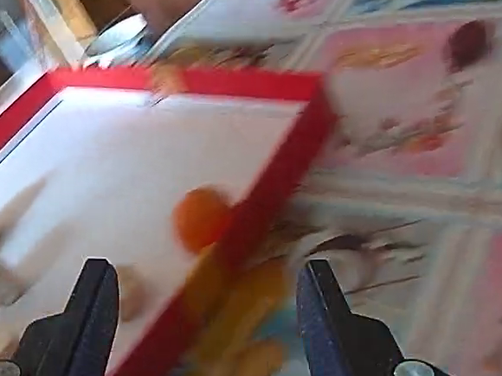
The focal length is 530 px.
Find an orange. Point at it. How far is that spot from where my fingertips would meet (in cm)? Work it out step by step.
Where the fingertips would meet: at (211, 281), depth ≈ 12.9 cm
Orange: at (201, 219), depth ≈ 21.7 cm
Ahead = object depth − fingertip depth = 21.7 − 12.9 = 8.8 cm
Right of the fingertips ≈ -0.3 cm
Down from the fingertips ≈ -0.2 cm
Straight-line distance = √(ahead² + right² + down²) = √(8.8² + (-0.3)² + (-0.2)²) = 8.8 cm
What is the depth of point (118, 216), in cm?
28.3
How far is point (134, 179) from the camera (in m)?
0.303
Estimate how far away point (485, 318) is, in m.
0.151
